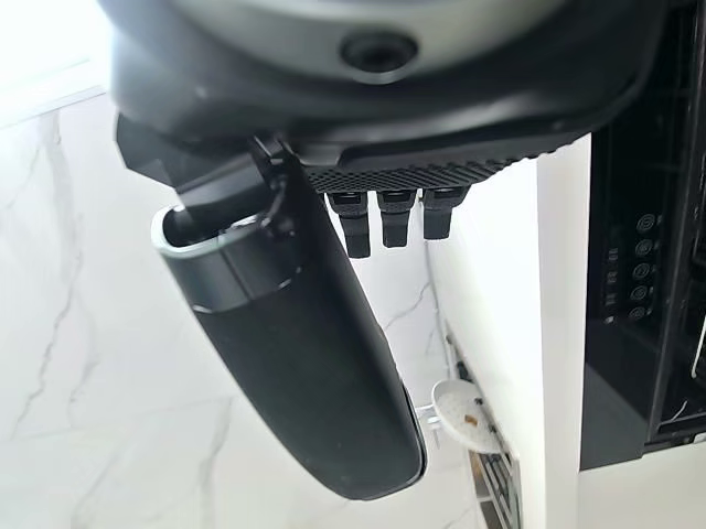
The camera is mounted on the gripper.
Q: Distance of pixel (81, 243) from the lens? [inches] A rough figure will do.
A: 28 inches
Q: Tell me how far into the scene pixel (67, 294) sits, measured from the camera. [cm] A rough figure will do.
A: 72 centimetres
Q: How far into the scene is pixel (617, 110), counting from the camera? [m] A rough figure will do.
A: 0.06 metres
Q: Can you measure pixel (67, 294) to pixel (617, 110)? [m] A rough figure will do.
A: 0.94 metres
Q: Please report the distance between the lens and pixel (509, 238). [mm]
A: 311 millimetres
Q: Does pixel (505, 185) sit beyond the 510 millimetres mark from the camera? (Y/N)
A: N
